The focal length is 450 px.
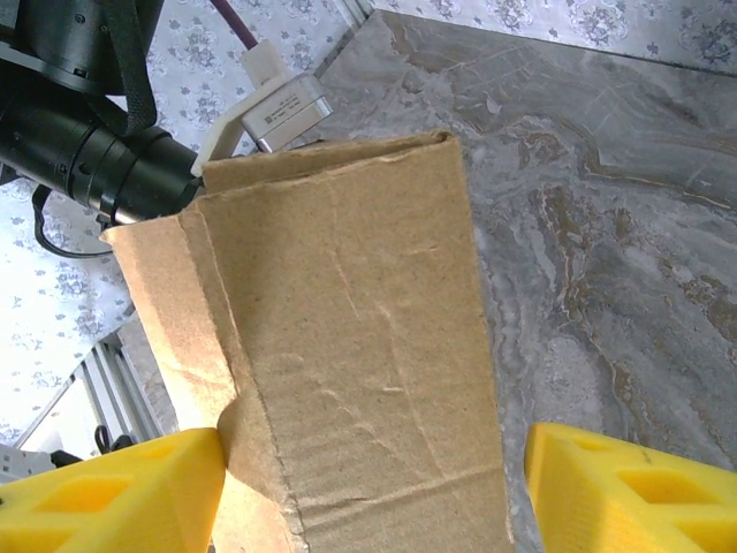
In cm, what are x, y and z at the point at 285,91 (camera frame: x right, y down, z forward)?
(-4.1, -9.0, 21.6)

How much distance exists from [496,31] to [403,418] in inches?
25.30

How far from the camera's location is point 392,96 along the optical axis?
2.120ft

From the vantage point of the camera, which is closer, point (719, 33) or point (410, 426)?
point (410, 426)

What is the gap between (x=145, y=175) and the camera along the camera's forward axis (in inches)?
9.00

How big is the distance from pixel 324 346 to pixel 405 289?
18 mm

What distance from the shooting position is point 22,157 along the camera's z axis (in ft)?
0.727

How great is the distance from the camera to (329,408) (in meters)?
0.076

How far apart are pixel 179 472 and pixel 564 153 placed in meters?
0.492

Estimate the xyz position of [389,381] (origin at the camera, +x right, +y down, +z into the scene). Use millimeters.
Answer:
(3, 18, 79)

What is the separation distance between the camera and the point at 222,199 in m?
0.064

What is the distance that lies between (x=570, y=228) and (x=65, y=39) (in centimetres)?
41.4

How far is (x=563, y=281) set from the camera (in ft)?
1.383

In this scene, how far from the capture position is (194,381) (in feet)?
0.301

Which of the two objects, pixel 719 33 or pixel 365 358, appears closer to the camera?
pixel 365 358

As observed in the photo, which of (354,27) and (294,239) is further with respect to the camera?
(354,27)

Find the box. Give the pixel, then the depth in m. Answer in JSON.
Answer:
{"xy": [346, 346], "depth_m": 0.077}

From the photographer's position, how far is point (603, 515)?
6.4cm
